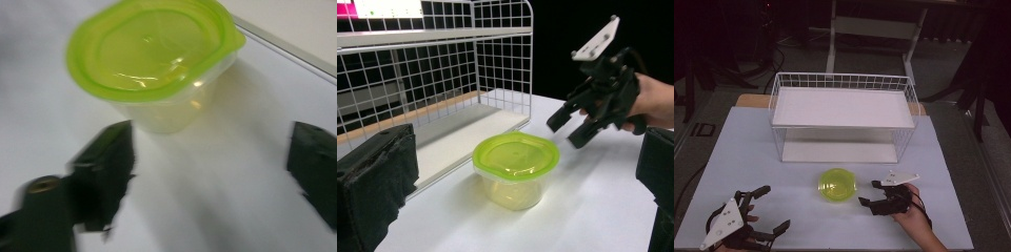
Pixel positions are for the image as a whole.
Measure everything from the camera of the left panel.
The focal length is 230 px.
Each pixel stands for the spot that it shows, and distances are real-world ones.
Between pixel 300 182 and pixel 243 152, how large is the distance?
0.232 ft

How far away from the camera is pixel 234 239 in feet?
0.42

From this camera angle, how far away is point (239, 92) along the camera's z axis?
18.2 centimetres

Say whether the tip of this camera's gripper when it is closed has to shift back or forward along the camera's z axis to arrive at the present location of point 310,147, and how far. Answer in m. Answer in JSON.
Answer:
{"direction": "back", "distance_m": 0.035}

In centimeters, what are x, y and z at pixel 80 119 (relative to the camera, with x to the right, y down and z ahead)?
(-7.4, -0.6, 20.0)

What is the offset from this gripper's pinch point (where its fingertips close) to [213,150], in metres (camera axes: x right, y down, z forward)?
(0.013, 0.011, 0.048)

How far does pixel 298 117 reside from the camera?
0.16 metres

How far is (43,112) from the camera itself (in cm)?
21.3

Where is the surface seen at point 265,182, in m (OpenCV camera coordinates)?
(0.062, 0.036, 0.140)

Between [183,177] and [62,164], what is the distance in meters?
0.09

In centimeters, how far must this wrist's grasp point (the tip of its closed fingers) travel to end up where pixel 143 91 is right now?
3.9

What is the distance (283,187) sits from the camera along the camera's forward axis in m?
0.14

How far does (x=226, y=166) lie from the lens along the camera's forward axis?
15.2cm

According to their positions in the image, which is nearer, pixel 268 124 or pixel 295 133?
pixel 295 133

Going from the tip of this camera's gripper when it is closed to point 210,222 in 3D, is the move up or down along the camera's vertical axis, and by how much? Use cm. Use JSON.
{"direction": "down", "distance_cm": 5.1}

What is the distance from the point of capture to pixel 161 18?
0.520 feet

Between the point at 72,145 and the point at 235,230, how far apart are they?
136 mm

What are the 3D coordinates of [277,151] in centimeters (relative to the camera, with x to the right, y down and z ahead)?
(7.4, 1.8, 14.9)

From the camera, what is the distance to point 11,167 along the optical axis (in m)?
0.19

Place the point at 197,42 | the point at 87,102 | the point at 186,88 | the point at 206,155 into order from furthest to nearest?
the point at 87,102
the point at 206,155
the point at 197,42
the point at 186,88

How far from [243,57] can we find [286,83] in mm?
46

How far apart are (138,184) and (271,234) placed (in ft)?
0.29

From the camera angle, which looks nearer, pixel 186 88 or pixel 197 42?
pixel 186 88

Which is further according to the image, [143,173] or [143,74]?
[143,173]

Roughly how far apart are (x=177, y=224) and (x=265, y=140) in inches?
3.22

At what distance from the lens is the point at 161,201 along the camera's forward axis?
148mm

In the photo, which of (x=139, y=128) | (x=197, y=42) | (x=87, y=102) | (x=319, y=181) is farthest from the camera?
(x=87, y=102)
